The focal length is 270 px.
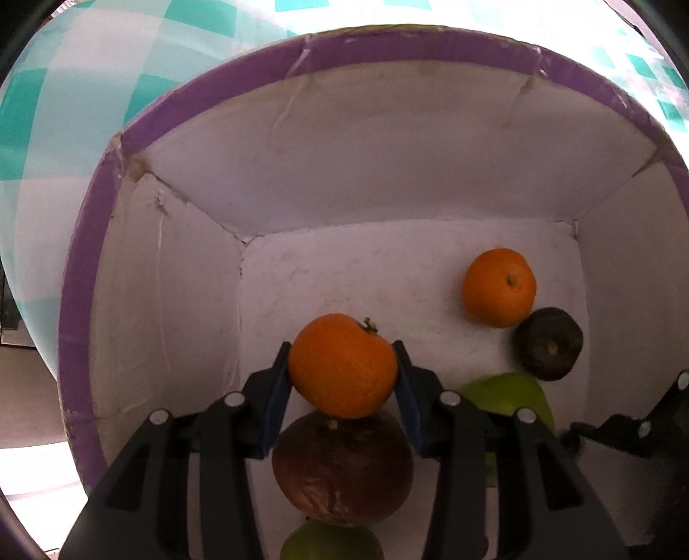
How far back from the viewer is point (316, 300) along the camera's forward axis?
0.15 metres

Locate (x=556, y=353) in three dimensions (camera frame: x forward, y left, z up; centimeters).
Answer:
(10.1, -11.1, -3.3)

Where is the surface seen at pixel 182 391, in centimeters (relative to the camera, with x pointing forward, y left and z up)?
(10.0, 7.5, -4.8)

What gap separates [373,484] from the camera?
0.266ft

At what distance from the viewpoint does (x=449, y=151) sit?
99mm

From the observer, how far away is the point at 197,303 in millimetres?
117

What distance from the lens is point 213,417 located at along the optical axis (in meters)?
0.07

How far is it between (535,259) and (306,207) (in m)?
0.14

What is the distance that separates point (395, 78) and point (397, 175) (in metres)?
0.05

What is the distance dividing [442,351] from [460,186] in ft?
0.29

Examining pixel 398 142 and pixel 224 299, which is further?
pixel 224 299

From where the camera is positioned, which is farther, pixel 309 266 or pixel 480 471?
pixel 309 266

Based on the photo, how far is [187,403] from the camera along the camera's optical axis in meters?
0.10

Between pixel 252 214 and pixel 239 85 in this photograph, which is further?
pixel 252 214

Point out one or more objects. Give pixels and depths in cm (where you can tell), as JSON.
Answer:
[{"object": "orange mandarin", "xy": [342, 366], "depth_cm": 9.3}, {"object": "white cardboard box", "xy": [388, 181], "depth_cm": 12.1}, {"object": "brown-red fruit", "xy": [342, 468], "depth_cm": 8.2}, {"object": "teal-and-white checked tabletop", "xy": [52, 142]}]

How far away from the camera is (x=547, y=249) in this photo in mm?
135

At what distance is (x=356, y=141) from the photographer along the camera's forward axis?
0.313 ft

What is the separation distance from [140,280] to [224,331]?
0.210 ft
